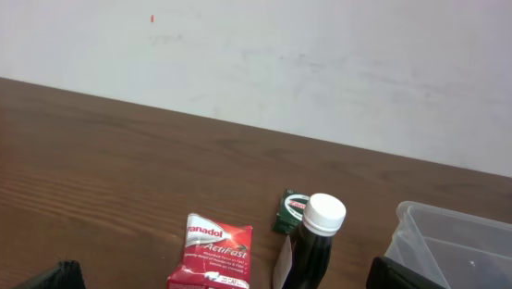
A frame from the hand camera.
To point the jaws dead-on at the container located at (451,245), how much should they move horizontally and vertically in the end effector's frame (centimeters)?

Right 22.4 cm, down 12.0 cm

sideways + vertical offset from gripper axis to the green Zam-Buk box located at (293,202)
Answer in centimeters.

Right 9.2 cm, down 13.1 cm

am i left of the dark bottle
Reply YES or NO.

YES

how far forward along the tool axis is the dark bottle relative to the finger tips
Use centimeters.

11.3 cm

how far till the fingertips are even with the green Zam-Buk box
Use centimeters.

24.6 cm

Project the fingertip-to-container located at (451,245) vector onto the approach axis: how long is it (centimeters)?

15.4 cm

